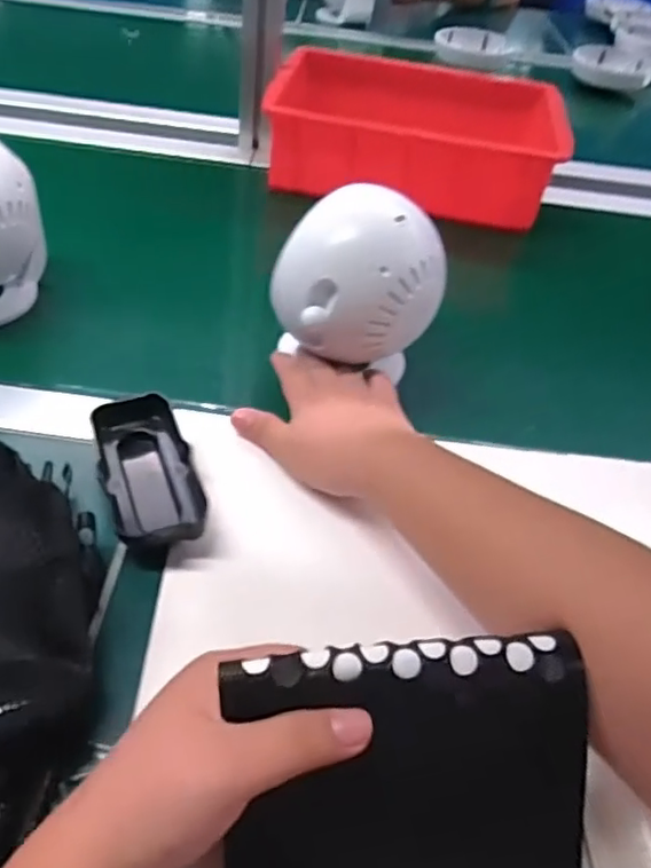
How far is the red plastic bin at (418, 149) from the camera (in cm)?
74.0
